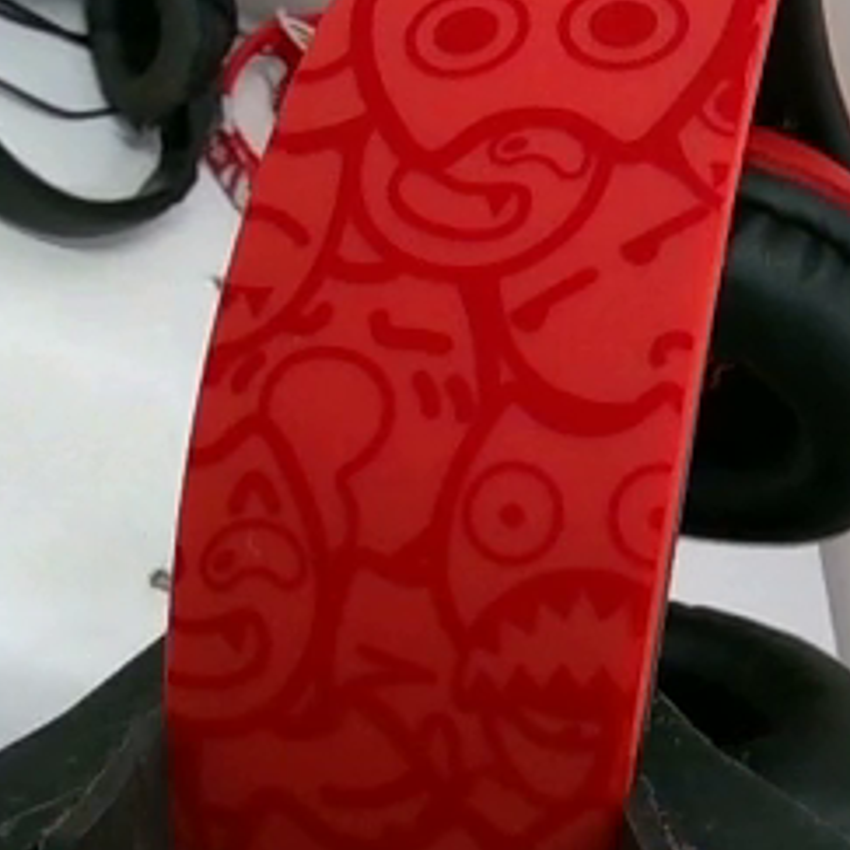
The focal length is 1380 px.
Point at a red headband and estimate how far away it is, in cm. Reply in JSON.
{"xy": [435, 480], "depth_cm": 9.7}
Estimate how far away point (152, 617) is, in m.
0.606
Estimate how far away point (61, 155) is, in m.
0.649
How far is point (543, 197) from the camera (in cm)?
9.7
